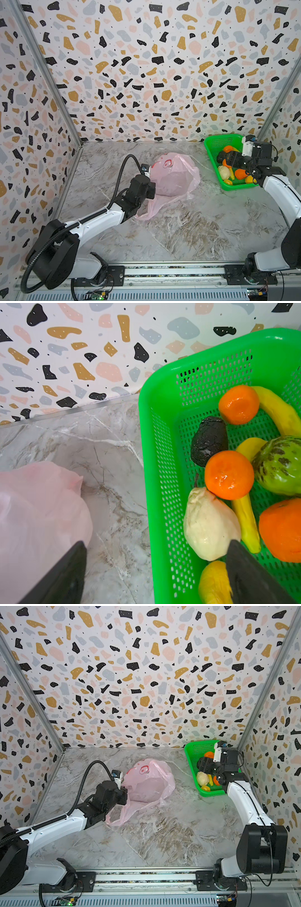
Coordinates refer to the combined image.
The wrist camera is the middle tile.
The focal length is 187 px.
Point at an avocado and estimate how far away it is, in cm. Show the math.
Location: (209, 439)
Edge pixels: (190, 453), (226, 426)
Apparent size = √((226 - 190)² + (453 - 426)²) = 45 px
Actual size ≈ 6.6 cm
Depth = focal length · actual size / apparent size = 187 · 6.6 / 45 = 27.4 cm
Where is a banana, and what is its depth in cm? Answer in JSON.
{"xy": [281, 414], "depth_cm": 29.1}
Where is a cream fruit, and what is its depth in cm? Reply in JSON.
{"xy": [209, 523], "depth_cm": 22.2}
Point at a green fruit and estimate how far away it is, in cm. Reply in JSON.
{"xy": [289, 466], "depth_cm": 21.4}
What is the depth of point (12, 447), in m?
0.521
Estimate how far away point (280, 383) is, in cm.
31.6
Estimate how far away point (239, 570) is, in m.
0.077
